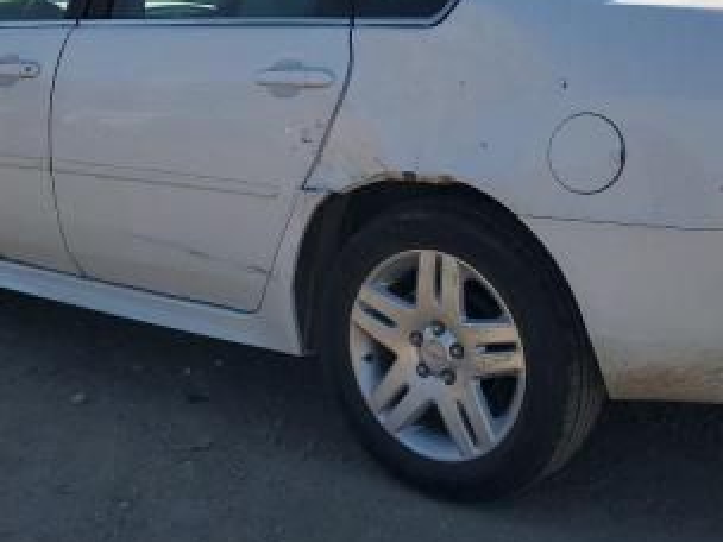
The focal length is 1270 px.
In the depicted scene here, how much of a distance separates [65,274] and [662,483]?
1931 millimetres

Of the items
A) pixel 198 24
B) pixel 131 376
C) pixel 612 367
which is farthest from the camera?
pixel 131 376

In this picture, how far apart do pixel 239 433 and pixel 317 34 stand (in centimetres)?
120

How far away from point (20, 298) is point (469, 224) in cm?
252

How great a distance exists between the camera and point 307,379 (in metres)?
4.14

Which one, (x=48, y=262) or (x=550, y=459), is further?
(x=48, y=262)

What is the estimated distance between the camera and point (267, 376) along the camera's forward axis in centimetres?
416

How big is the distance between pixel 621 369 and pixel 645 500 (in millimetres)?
511

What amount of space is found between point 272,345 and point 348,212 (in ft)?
1.47

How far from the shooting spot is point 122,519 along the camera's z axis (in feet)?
10.6

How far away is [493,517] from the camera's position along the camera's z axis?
3.18 meters

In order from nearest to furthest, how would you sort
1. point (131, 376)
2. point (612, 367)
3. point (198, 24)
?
1. point (612, 367)
2. point (198, 24)
3. point (131, 376)

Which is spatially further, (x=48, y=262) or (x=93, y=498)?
(x=48, y=262)

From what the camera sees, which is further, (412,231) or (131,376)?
(131,376)

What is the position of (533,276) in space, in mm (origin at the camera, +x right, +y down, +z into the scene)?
(401, 13, 2950)

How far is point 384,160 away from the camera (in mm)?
3107

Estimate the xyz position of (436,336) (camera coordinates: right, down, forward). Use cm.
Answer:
(19, 16, 318)

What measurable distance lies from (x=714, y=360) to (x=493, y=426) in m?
0.59

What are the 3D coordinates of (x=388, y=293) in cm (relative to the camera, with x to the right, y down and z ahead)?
(7, 6, 324)

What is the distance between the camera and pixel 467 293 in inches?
124

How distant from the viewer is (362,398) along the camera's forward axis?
11.0ft

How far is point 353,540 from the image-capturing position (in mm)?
3104

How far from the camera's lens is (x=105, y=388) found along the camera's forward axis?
13.3 ft
